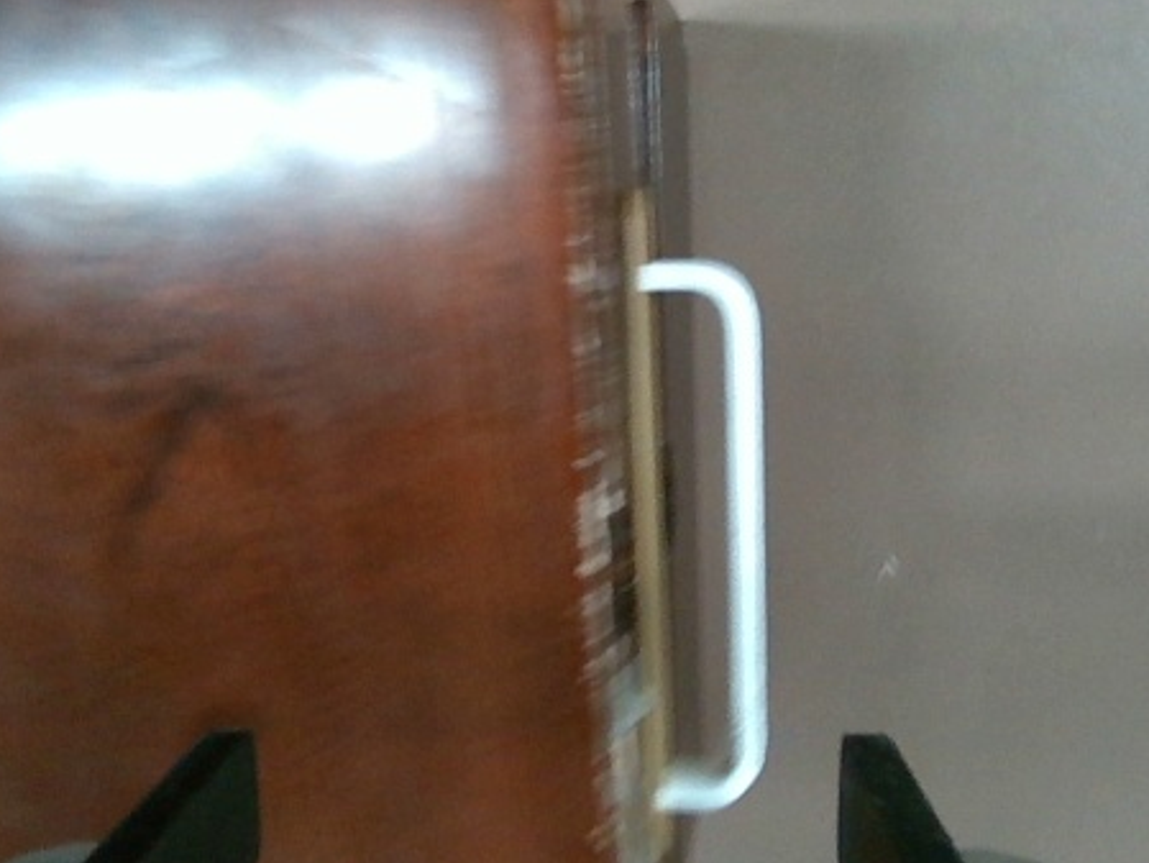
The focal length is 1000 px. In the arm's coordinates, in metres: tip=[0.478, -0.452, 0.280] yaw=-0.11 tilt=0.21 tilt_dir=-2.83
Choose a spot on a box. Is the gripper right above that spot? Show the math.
Box: pixel (167, 426)
Where the gripper would land: (636, 596)
Error right in the picture: about -0.119 m
Error up in the picture: about 0.044 m
Picture right, in the arm's axes = (cos(yaw), sin(yaw)) = (cos(-0.11), sin(-0.11)) = (0.994, -0.110)
Picture up, in the arm's axes = (-sin(yaw), cos(yaw)) = (0.110, 0.994)
Move = error right * picture right + error up * picture up = -0.119 * (0.994, -0.110) + 0.044 * (0.110, 0.994) = (-0.113, 0.057) m
Target = tip + move = (0.478, -0.452) + (-0.113, 0.057) = (0.365, -0.395) m
Length of the move = sqrt((-0.113)^2 + 0.057^2) = 0.127 m
Lined up (within 0.02 m)? 0.127 >= 0.02, so no
